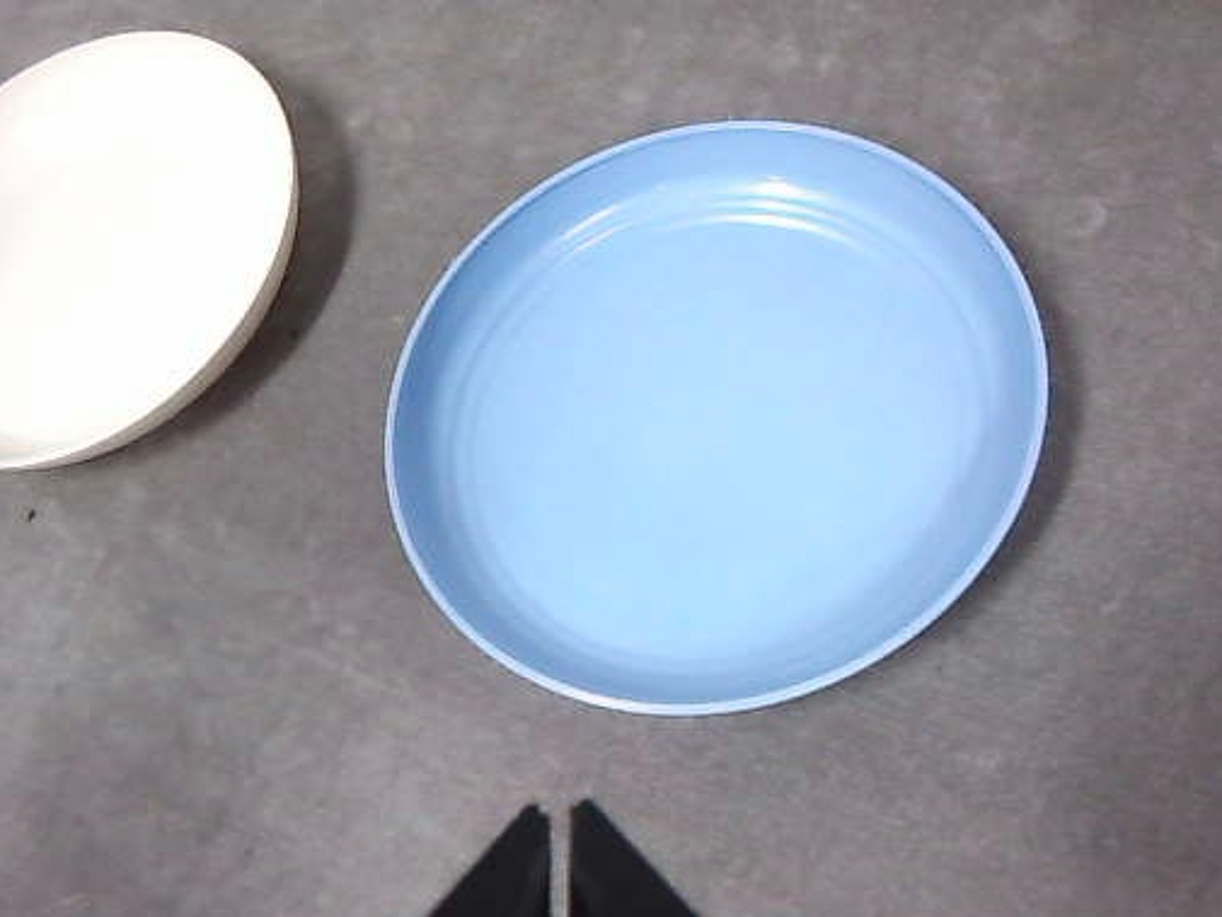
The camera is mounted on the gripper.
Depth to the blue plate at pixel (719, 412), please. 353 millimetres or so.
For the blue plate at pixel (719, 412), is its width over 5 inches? Yes.
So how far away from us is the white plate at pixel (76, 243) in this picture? Around 454 millimetres.
